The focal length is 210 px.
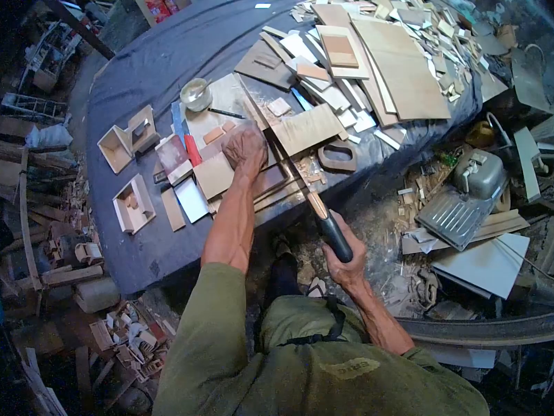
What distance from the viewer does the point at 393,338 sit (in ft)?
0.974

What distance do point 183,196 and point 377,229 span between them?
1.154m

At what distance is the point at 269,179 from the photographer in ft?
1.623

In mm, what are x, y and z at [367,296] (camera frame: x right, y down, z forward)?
(163, 161, 337)

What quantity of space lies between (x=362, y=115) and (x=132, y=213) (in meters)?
0.758

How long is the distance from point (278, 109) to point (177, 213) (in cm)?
39.8

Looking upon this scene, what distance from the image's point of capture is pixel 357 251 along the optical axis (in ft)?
1.117

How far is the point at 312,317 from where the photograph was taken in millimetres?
460

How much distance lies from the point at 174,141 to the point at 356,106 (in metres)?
0.512

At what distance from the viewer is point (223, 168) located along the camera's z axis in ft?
1.582

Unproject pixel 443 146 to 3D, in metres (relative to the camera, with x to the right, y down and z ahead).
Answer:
(1.272, -0.472, 1.211)

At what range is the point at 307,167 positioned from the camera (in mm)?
531

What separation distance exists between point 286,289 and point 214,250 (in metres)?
0.818

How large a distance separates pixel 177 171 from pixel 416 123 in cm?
70.9

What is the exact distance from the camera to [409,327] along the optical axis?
0.983 metres

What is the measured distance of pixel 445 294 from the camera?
40.56 inches

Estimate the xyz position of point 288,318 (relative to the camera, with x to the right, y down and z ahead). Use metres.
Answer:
(0.027, 0.277, 0.483)

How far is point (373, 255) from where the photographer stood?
4.068ft
